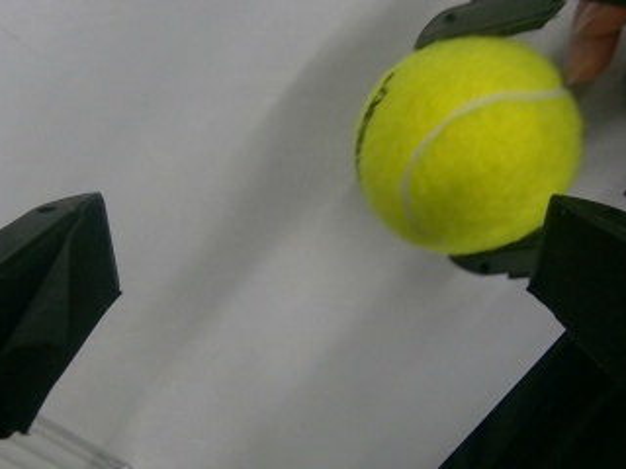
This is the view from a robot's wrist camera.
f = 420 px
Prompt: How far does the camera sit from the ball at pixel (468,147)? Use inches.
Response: 4.2 inches.

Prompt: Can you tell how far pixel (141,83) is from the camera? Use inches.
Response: 7.1 inches.

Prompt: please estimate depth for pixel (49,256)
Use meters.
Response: 0.068 meters.

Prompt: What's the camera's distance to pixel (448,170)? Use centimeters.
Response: 11.0 centimeters.

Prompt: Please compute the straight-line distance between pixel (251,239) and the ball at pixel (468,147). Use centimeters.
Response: 11.7 centimeters.

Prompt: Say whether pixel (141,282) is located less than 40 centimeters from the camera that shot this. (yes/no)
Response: Yes.

